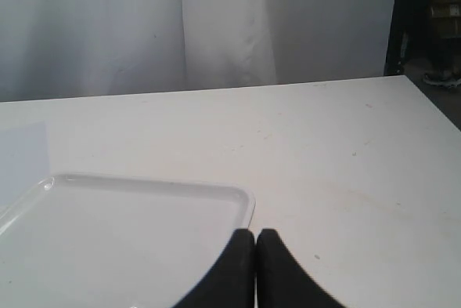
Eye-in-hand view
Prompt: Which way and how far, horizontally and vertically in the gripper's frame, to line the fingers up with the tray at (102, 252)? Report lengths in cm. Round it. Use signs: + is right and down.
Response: [-14, 13]

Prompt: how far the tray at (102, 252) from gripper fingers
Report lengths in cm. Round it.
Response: 29

